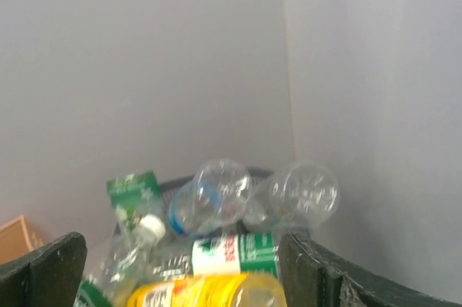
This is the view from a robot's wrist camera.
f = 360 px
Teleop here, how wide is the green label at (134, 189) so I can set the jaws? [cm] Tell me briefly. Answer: Somewhere near 6.2 centimeters.
